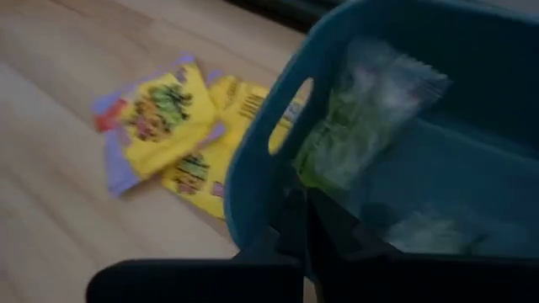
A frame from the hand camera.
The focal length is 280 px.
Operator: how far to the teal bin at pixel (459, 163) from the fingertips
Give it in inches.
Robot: 3.2 in
